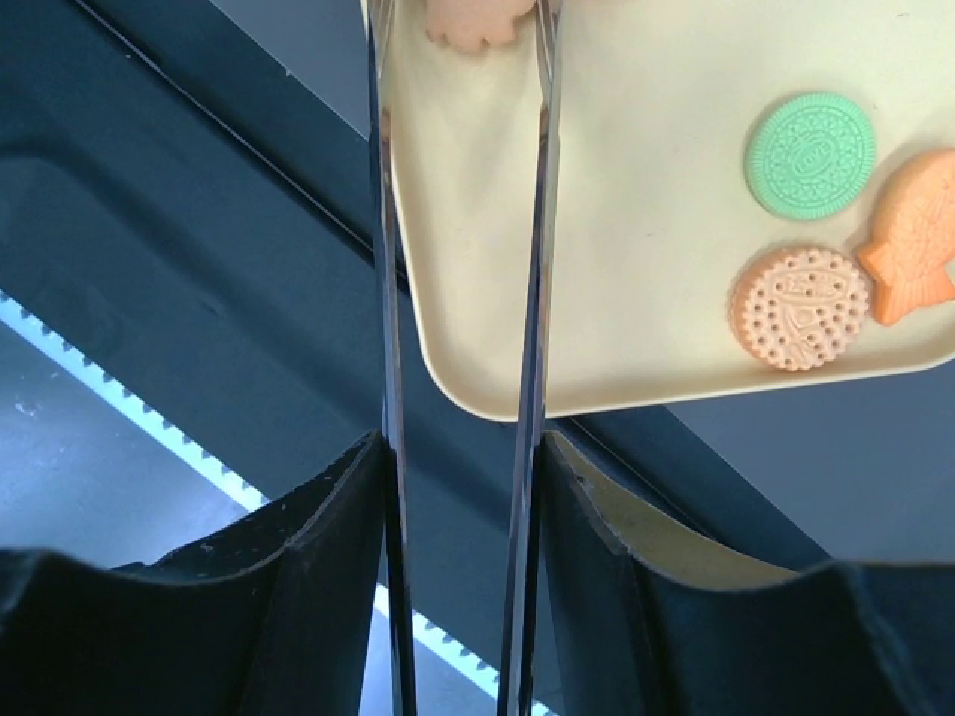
**What's the fingertip-to-target distance if the target is the orange cookie at [800, 302]?**
Distance is 15.0 centimeters.

**What's the fingertip-to-target distance if the target is the tan cookie at [469, 23]?**
Distance is 14.8 centimeters.

**What's the fingertip-to-target distance if the target is the yellow tray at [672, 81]?**
Distance is 15.8 centimeters.

